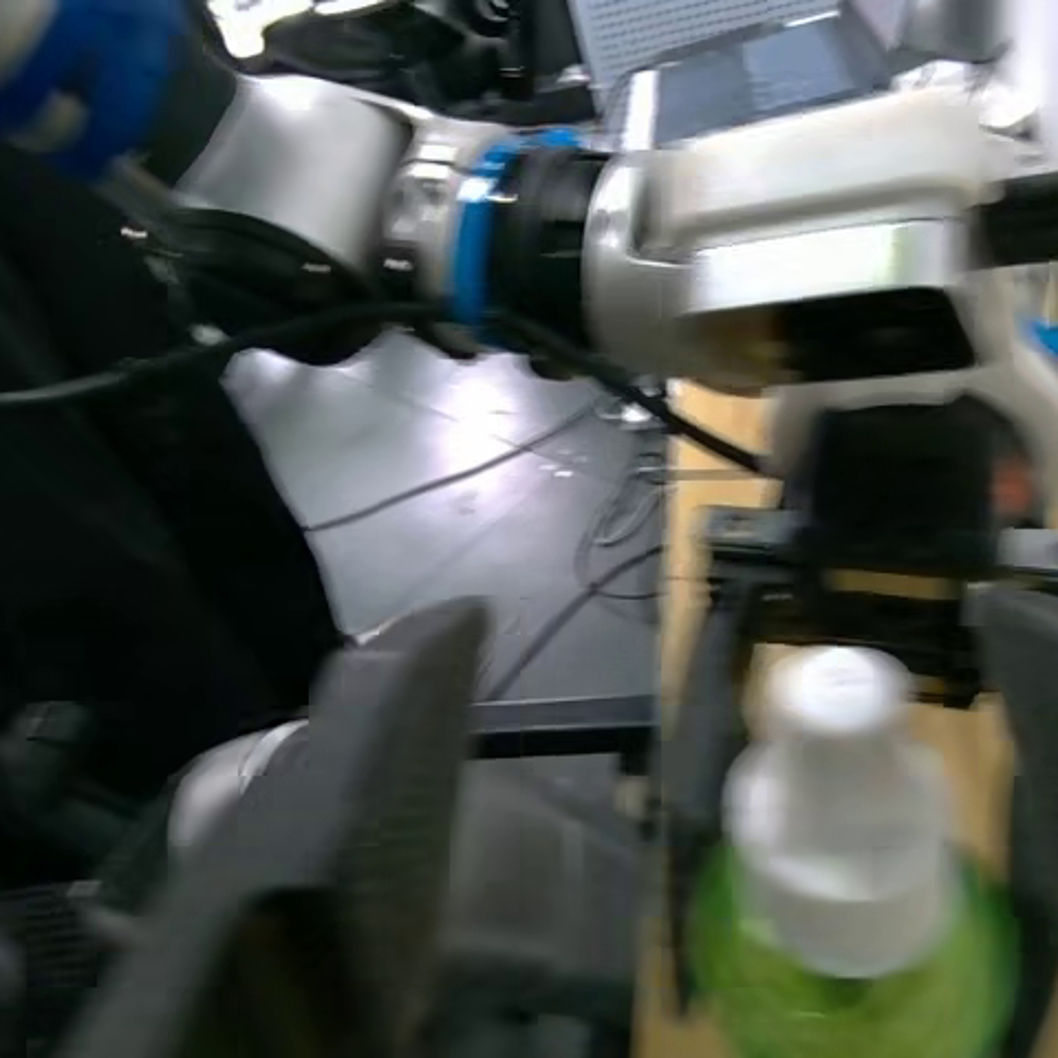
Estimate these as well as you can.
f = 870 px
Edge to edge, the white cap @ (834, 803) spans 2.8 centimeters.
